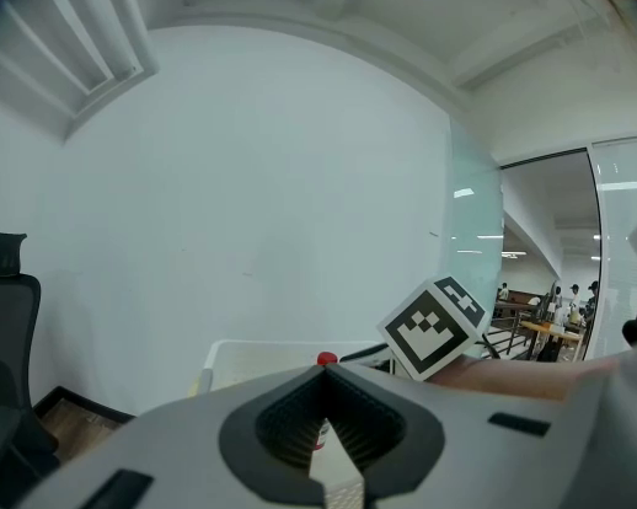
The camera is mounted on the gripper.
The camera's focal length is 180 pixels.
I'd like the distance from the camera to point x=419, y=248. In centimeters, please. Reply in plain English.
From where the picture was taken, point x=419, y=248 is about 105.9 centimetres away.
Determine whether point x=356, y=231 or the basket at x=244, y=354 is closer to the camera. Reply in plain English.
Measured from the camera, the closer of point x=356, y=231 and the basket at x=244, y=354 is the basket at x=244, y=354.
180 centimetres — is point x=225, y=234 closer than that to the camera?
Yes.
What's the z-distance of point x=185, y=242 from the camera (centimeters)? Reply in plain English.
The range from the camera to point x=185, y=242 is 69.0 centimetres.
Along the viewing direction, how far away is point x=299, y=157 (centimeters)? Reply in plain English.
From the viewpoint of this photo, point x=299, y=157 is 83.6 centimetres away.
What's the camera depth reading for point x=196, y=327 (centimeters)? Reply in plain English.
The photo places point x=196, y=327 at a depth of 69.5 centimetres.
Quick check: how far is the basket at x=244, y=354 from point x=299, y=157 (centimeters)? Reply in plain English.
A string stretched from the basket at x=244, y=354 to point x=299, y=157 would measure 83.8 centimetres.
